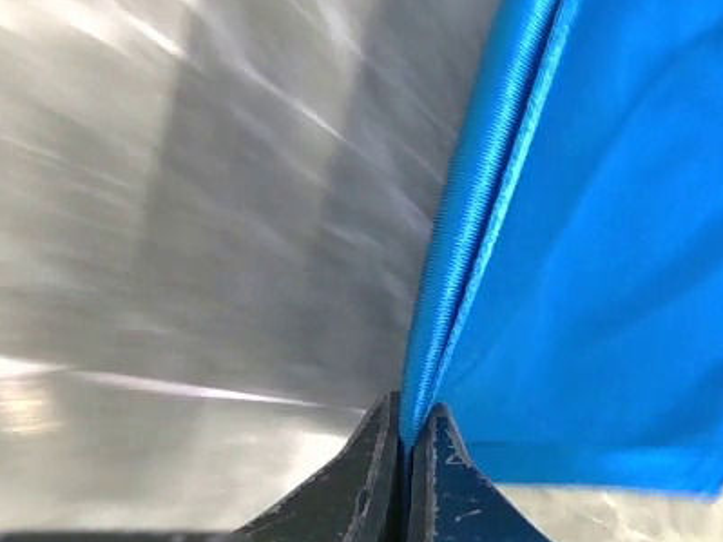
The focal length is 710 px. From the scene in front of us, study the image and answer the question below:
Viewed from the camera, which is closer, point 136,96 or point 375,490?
point 375,490

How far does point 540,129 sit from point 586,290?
59 millimetres

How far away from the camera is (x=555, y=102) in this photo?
24.5cm

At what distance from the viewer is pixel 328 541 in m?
0.076

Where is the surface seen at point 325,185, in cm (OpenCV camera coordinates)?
(-1.0, -2.6, 22.3)

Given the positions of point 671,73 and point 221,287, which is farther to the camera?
point 671,73

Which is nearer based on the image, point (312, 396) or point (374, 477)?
point (374, 477)

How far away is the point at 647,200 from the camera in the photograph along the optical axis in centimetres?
25.9

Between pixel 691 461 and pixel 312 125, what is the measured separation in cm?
19.3

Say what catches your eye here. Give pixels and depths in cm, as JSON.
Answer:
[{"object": "cloth", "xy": [627, 222], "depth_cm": 25.6}]

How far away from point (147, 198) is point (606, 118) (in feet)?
0.517

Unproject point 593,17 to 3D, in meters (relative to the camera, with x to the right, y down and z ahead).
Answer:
(0.082, -0.089, 0.250)

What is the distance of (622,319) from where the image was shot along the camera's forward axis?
0.833 ft

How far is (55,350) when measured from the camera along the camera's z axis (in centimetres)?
19.7

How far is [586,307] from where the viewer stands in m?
0.249

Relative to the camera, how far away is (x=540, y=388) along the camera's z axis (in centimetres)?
24.2

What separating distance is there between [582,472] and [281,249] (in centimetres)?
13.5

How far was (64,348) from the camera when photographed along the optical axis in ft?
0.648
